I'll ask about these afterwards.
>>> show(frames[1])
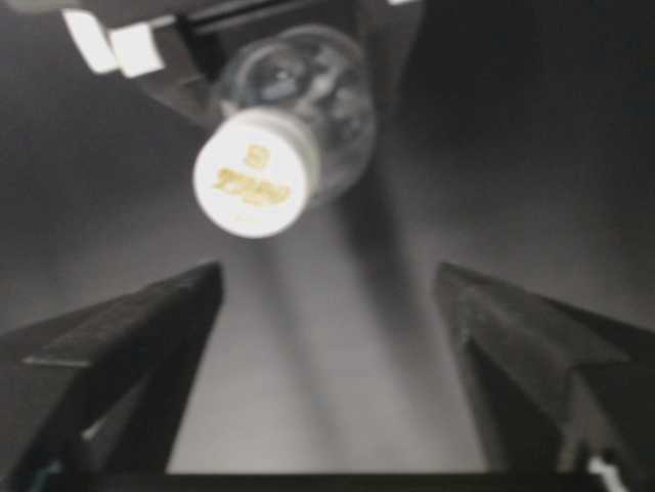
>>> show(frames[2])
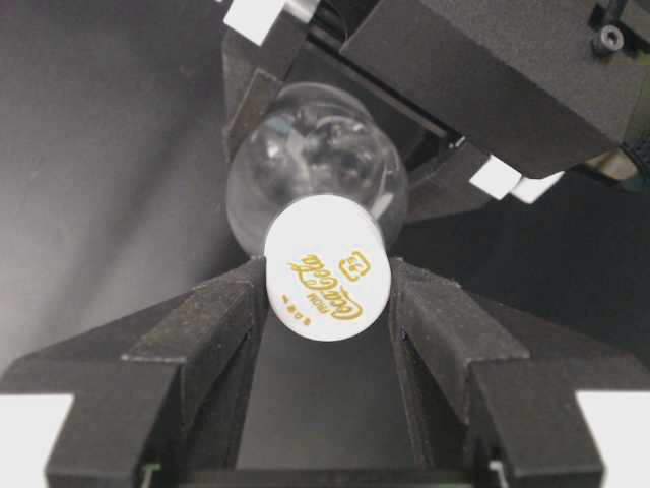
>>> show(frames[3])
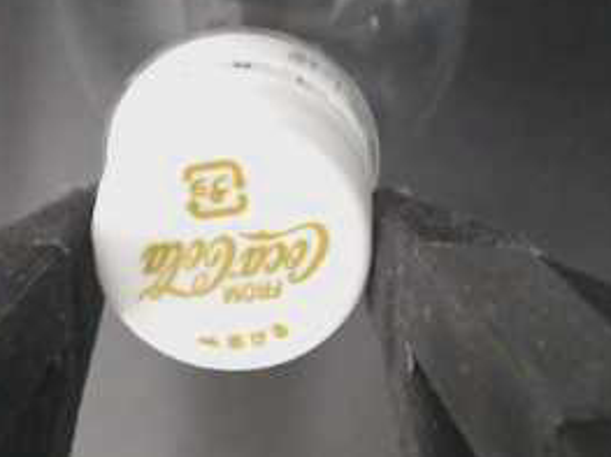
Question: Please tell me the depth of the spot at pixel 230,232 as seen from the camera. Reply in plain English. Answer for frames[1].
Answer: Maybe 40.7 cm.

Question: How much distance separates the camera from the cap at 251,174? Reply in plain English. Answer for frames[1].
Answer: 18.6 cm or so.

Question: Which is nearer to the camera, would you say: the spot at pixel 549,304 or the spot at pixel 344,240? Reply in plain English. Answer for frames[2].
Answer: Pretty sure it's the spot at pixel 344,240.

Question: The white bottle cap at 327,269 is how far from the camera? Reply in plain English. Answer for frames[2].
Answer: 17.0 cm, roughly.

